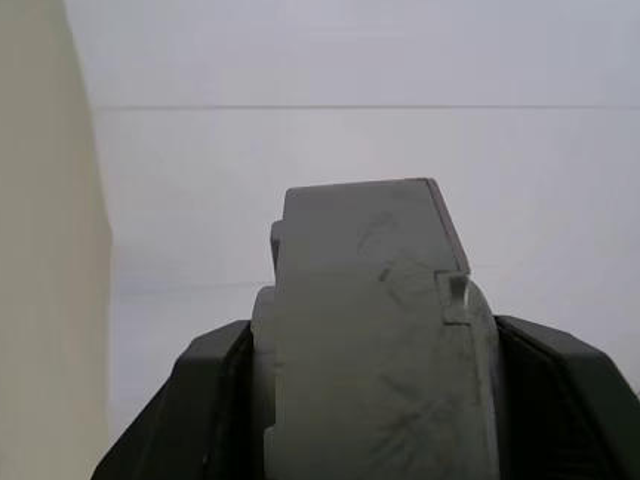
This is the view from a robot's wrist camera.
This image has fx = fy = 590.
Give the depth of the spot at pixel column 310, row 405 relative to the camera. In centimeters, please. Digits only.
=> 7.3
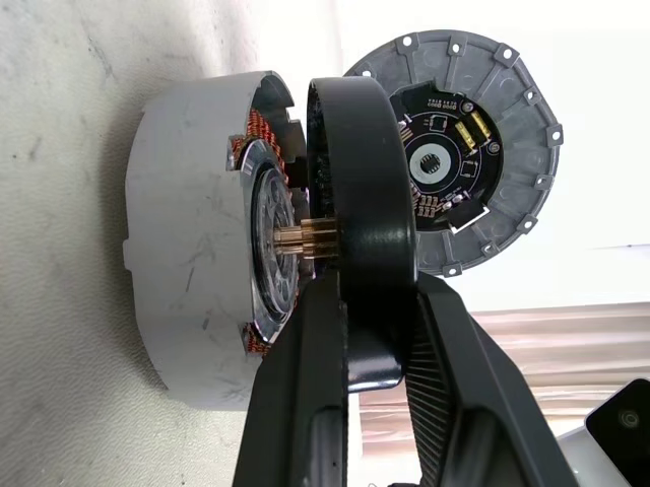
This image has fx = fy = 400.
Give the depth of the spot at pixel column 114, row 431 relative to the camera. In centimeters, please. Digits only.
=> 8.3
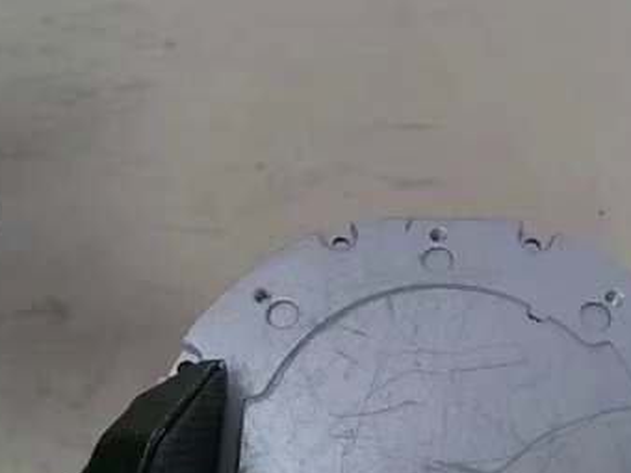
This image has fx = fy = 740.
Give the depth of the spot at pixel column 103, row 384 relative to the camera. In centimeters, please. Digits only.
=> 15.0
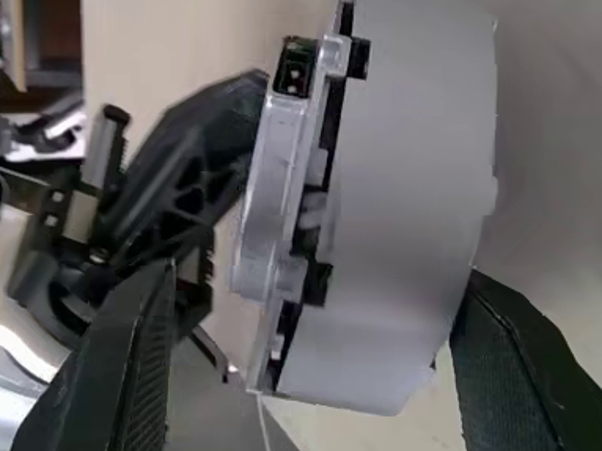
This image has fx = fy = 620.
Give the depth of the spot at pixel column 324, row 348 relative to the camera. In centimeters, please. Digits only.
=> 9.4
